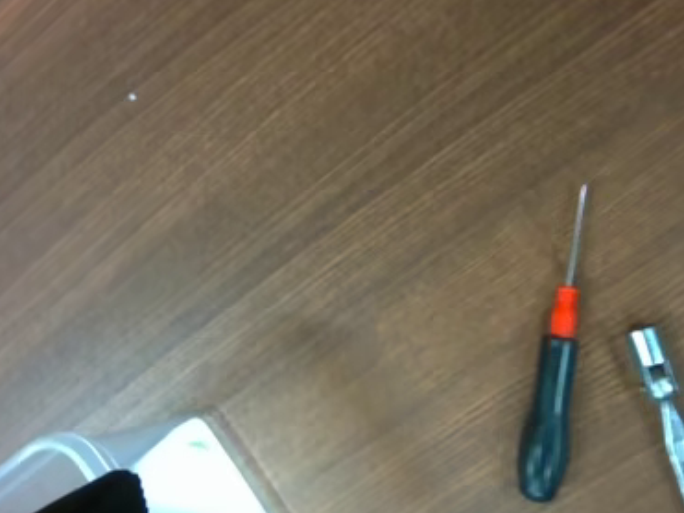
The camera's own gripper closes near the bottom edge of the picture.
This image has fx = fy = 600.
required lateral move for the black-handled screwdriver at (546, 427)	Right
forward distance from the jaw tips along the gripper's axis to the black-handled screwdriver at (546, 427)	14.7cm
